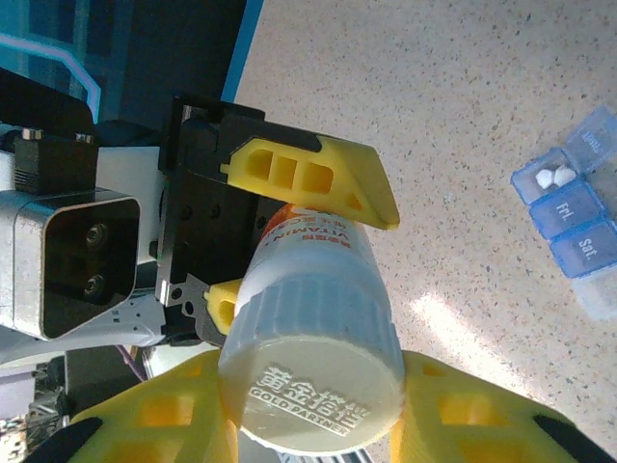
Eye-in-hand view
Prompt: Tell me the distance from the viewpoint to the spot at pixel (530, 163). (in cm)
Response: Depth: 27.0 centimeters.

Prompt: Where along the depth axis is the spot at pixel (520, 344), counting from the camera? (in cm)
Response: I'd estimate 29.5 centimeters.

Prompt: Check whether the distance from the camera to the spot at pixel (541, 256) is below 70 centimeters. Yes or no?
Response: Yes

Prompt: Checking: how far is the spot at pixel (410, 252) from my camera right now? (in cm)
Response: It's about 37.7 centimeters away.

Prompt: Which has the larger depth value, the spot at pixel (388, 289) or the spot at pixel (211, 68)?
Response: The spot at pixel (211, 68) sits farther back.

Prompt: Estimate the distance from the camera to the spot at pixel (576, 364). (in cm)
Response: Roughly 26.5 centimeters from the viewpoint.

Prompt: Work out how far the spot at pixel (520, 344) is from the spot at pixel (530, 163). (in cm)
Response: roughly 14.1 centimeters

